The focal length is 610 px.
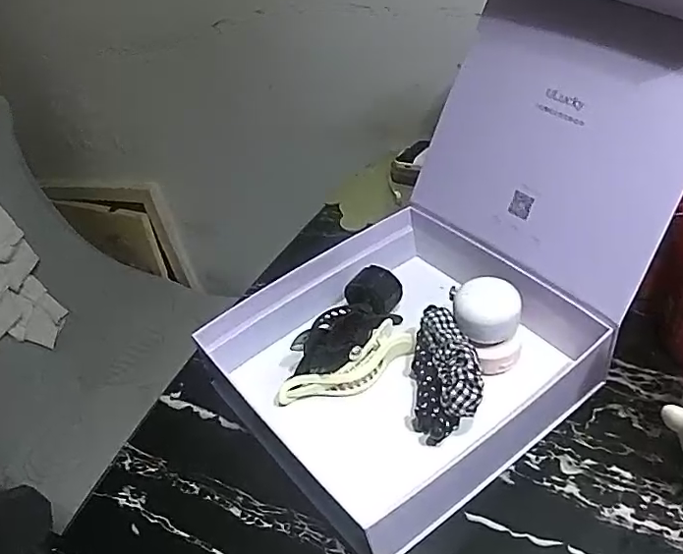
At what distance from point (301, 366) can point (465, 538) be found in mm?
187

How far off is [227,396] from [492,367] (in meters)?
0.205

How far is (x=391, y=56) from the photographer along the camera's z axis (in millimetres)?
668

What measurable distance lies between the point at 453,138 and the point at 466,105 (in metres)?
0.031

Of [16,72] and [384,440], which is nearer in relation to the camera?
[384,440]

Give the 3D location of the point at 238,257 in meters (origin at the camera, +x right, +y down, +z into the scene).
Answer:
(-0.179, -0.038, 1.050)

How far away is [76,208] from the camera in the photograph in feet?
3.797

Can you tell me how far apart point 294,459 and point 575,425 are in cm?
20.3

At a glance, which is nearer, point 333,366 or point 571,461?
point 571,461

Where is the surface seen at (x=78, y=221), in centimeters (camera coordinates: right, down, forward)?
(-54.3, -14.2, 117.3)

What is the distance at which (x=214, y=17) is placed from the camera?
0.750 m

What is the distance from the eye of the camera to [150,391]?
0.909m

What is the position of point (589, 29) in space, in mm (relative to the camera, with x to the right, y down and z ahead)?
(173, -198, 406)

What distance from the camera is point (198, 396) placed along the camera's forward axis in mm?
495

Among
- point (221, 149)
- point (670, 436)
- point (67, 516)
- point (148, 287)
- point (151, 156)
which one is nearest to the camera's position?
point (670, 436)

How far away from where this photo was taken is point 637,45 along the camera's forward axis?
1.231ft

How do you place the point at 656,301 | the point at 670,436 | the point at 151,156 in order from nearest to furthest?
the point at 670,436
the point at 656,301
the point at 151,156

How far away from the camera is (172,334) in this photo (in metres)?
0.997

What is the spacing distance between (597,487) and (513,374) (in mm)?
114

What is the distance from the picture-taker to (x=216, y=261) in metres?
1.090

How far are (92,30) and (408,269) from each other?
27.07 inches

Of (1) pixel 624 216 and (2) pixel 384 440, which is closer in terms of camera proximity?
(1) pixel 624 216

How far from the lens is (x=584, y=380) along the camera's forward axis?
397 millimetres
